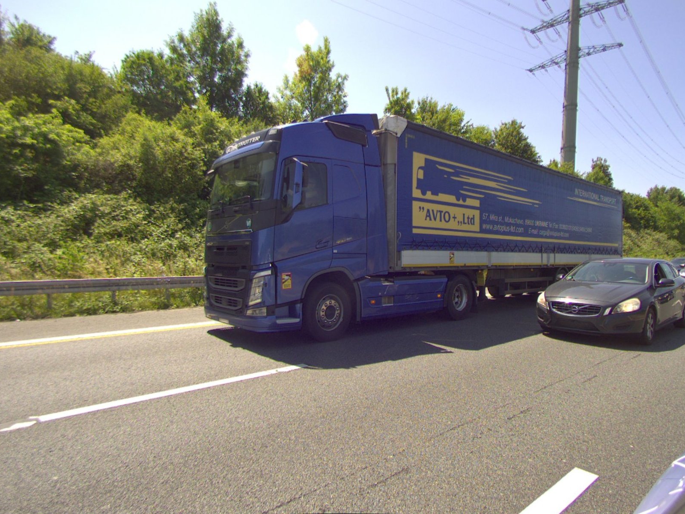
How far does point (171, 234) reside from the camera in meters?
15.5

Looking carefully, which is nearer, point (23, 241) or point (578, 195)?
point (23, 241)

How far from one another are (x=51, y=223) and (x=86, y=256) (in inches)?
60.1

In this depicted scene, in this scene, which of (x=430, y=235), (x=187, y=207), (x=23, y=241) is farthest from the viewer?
(x=187, y=207)

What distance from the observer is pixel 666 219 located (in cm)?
7028

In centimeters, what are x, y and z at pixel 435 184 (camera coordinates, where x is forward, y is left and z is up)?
(891, -196, 147)

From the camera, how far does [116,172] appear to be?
15769 mm

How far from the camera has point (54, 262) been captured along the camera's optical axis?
1196 centimetres

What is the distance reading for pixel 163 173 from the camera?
1708 cm

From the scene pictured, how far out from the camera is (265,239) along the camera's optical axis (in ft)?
22.2

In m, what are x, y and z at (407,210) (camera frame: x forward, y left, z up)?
(8.36, -1.28, 0.88)

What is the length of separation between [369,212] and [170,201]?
11.3 metres

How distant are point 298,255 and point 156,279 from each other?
632cm

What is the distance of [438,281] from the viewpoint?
906 cm

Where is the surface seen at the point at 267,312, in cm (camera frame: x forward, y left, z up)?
(675, 119, -84)

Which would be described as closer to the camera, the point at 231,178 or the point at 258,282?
the point at 258,282

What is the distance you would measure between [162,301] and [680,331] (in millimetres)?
11841

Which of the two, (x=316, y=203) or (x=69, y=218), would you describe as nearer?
(x=316, y=203)

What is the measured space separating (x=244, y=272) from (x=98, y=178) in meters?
12.0

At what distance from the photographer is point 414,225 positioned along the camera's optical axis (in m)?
8.46

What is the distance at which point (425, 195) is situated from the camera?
8720 millimetres

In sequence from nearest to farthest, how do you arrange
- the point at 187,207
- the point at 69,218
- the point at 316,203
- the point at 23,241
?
the point at 316,203, the point at 23,241, the point at 69,218, the point at 187,207

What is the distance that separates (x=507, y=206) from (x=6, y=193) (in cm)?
1552
